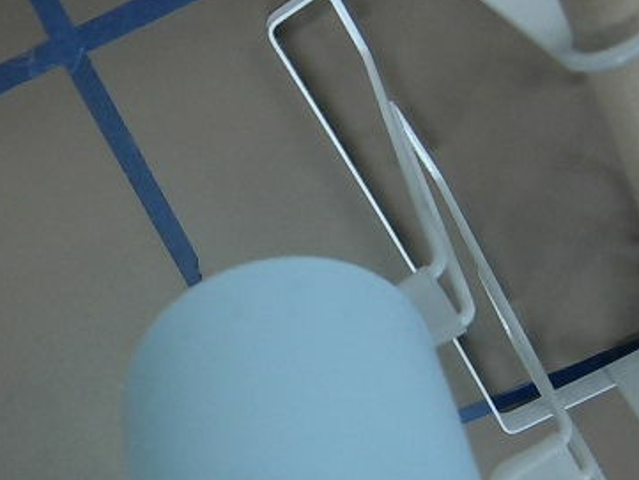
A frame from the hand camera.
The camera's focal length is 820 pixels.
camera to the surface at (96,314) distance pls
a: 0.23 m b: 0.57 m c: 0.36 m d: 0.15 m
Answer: c: 0.36 m
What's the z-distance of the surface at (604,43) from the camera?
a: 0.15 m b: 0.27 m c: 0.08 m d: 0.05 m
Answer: a: 0.15 m
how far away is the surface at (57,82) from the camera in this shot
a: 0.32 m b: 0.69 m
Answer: a: 0.32 m
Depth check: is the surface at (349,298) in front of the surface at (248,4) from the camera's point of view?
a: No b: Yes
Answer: b: Yes
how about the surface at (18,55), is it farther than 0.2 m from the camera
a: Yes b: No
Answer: a: Yes
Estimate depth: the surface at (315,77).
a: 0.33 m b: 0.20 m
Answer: a: 0.33 m
